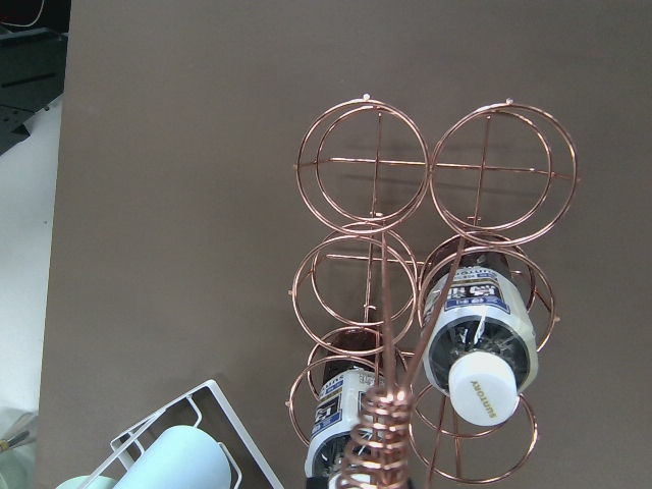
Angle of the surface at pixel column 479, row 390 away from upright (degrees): 81°
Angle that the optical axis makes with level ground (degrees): 80°
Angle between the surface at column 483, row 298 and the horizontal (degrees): 72°
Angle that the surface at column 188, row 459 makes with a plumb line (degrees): 5°
